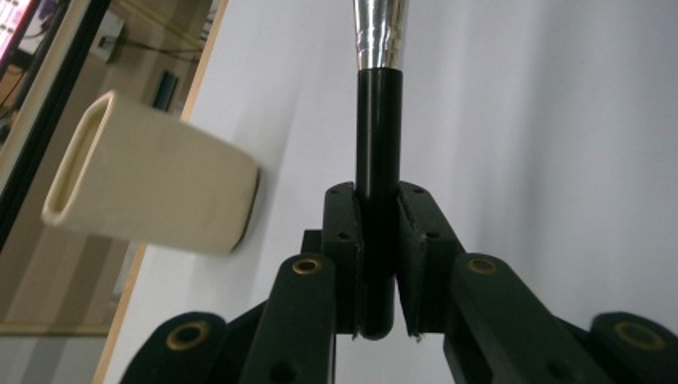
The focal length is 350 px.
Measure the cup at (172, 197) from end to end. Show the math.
Actual size ≈ 13.0 cm
Endpoints: (66, 151), (245, 229)
Size in the image = √((245 - 66)² + (229 - 151)²) = 195 px
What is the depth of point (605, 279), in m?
0.111
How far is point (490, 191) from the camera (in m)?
0.145
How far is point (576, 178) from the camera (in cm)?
12.4
